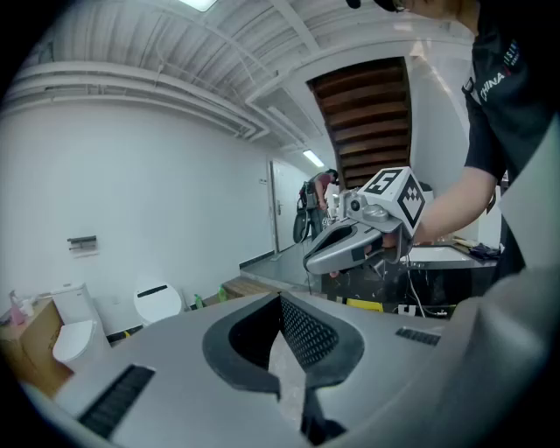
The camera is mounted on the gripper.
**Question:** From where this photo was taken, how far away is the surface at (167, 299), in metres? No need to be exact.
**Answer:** 0.84 metres.

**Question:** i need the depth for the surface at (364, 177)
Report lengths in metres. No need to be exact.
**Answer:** 2.24 metres.

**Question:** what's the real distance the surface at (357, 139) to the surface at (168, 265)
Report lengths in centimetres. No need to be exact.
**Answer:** 311 centimetres.

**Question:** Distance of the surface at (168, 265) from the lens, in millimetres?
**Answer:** 1177 millimetres.

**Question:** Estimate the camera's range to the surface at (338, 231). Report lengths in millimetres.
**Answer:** 203 millimetres.

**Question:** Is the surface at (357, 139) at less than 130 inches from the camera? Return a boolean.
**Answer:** True

